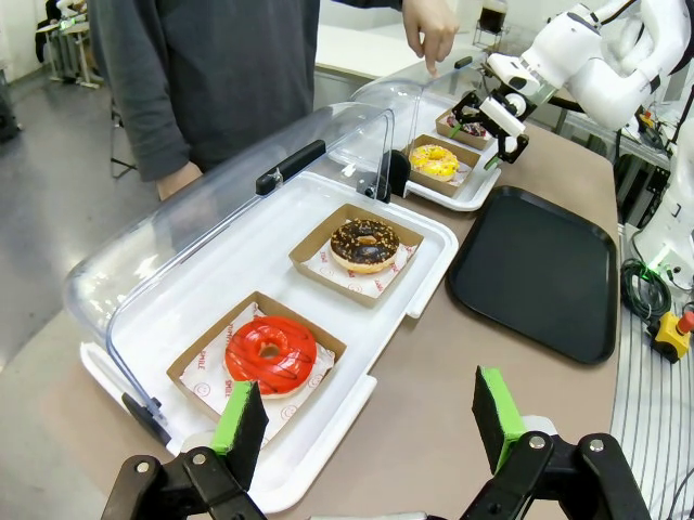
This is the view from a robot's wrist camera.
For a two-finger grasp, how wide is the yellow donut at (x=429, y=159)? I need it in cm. 9.1 centimeters
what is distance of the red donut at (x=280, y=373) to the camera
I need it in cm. 37.5 centimeters
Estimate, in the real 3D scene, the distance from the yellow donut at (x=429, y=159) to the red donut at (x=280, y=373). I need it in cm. 49.5 centimeters
